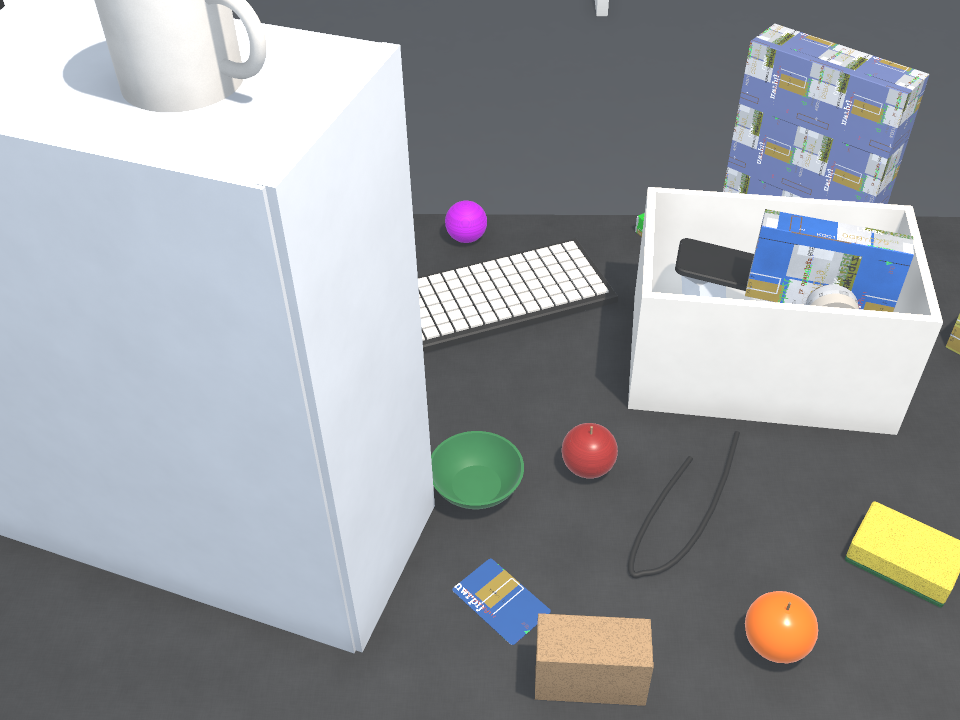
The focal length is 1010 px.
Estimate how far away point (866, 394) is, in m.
1.10
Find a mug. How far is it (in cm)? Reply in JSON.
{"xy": [179, 50], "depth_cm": 62.2}
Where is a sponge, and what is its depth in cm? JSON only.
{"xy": [906, 554], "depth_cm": 98.4}
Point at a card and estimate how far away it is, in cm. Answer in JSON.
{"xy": [501, 601], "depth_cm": 99.0}
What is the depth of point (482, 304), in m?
1.28
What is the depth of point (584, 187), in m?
2.54
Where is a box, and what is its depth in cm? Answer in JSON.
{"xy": [827, 260], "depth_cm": 106.3}
